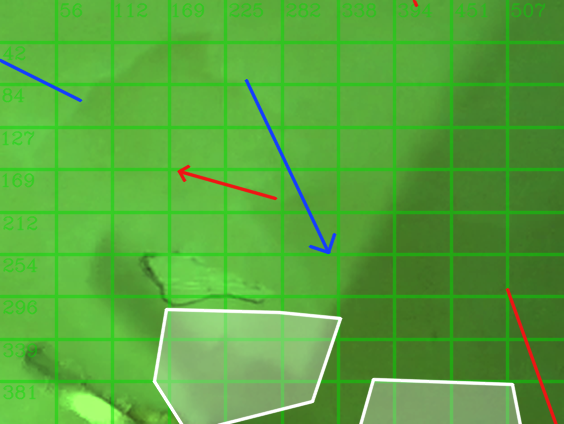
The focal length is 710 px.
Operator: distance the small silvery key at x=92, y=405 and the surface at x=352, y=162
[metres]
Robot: 0.050 m
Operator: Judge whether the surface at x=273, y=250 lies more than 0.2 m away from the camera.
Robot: no
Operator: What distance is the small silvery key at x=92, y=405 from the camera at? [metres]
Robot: 0.097 m
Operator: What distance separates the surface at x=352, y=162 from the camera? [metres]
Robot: 0.086 m
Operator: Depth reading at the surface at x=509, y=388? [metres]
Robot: 0.087 m
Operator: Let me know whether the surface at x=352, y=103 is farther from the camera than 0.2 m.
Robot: no
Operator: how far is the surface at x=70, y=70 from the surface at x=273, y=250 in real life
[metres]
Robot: 0.035 m
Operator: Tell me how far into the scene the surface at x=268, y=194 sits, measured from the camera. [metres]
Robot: 0.088 m
